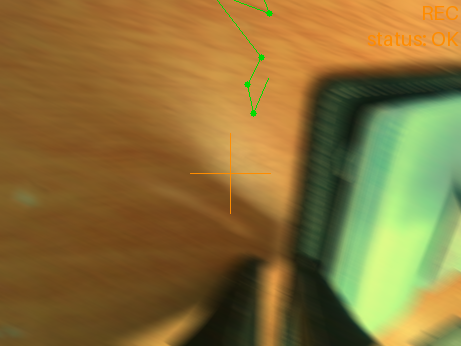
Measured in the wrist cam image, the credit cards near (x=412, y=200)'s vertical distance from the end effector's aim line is 1.2cm up.
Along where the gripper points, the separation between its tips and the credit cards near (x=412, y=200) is 1.9cm.
